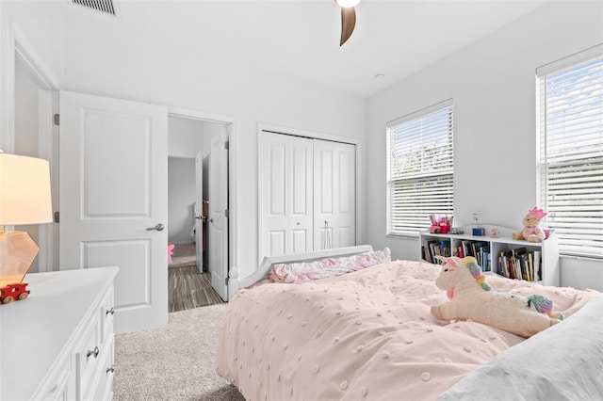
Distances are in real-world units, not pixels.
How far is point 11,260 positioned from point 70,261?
4.76 feet

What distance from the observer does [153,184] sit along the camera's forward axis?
8.79ft

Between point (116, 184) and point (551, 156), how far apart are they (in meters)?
3.77

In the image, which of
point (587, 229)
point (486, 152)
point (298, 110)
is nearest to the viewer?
point (587, 229)

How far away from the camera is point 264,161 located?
3484 mm

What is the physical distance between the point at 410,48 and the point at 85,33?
3.14m

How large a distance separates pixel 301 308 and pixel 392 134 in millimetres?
3330

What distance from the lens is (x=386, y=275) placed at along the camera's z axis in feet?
5.97

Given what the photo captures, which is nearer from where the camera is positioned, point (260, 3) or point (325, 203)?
point (260, 3)

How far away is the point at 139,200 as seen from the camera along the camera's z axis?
2615mm

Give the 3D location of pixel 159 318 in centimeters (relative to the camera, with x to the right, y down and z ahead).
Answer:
(-131, 109, 263)

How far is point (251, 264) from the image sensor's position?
3.36 metres

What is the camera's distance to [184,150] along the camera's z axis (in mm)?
6039

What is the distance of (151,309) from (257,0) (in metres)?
2.84

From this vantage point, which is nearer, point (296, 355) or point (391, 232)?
point (296, 355)

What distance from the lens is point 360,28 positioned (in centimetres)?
268

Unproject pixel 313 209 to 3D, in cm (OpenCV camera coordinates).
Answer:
(16, 12, 385)

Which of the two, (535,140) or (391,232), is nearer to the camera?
(535,140)

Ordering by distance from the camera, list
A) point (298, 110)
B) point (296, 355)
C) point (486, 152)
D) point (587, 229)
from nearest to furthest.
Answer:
point (296, 355), point (587, 229), point (486, 152), point (298, 110)

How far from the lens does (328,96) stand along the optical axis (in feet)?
13.0

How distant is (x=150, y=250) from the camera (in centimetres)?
264

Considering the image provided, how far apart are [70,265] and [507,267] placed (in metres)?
3.67

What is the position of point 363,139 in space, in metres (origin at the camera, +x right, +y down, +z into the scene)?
(0.93, -0.92, 4.30)
